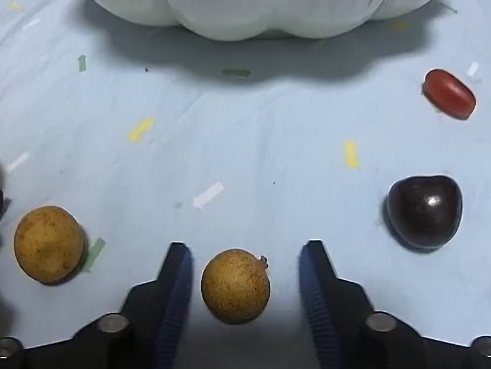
The dark plum is fixed in place; which horizontal direction should the light blue cloth located at 240,131 be shifted to reach it?
right
Taking the white scalloped bowl located at 240,10 as the fixed target, in which direction, right or left, must the dark plum travel within the frame?
left
So the gripper opens to 4 cm. Is the small brown fruit located at 235,286 too wide for it?
no
Which horizontal direction in the frame leads the small brown fruit located at 235,286 to the dark plum?
right
